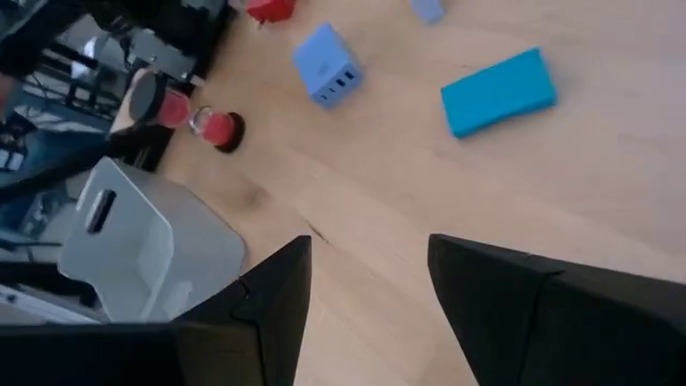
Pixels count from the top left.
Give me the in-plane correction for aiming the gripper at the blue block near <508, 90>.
Right 9.1 centimeters, up 3.9 centimeters
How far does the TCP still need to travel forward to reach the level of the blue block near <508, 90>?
Around 12.4 centimeters
